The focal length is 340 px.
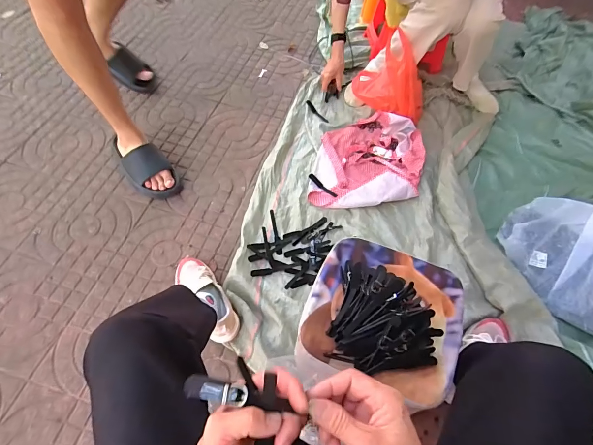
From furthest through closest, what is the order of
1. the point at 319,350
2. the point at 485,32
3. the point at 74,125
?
1. the point at 74,125
2. the point at 485,32
3. the point at 319,350

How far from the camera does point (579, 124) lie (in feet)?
4.360

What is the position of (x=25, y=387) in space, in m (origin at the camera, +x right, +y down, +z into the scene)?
(-0.592, 0.360, 0.746)

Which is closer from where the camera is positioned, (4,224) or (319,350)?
(319,350)

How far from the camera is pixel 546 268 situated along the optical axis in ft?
3.023

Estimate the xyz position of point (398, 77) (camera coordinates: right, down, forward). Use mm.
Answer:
(353, -502, 1171)

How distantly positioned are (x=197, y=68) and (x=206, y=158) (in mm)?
539

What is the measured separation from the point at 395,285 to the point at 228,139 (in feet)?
2.817

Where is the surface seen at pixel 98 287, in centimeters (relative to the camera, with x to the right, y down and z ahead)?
(-51.2, 16.7, 88.1)

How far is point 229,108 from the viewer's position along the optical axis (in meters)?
1.311

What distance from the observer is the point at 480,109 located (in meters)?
1.364

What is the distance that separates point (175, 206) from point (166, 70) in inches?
27.65

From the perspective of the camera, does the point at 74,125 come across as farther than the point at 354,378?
Yes

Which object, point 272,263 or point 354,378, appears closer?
point 354,378

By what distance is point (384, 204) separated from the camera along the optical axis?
106.7cm

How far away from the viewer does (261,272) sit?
0.909 m

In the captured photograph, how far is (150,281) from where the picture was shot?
2.958 feet

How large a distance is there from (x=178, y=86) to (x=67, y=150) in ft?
1.570

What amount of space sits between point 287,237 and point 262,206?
0.129m

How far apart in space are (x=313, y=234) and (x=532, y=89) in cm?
117.5

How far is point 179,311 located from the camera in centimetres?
56.2

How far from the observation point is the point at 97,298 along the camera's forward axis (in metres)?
0.861

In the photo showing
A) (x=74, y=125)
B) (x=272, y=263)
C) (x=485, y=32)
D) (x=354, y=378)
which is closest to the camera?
(x=354, y=378)
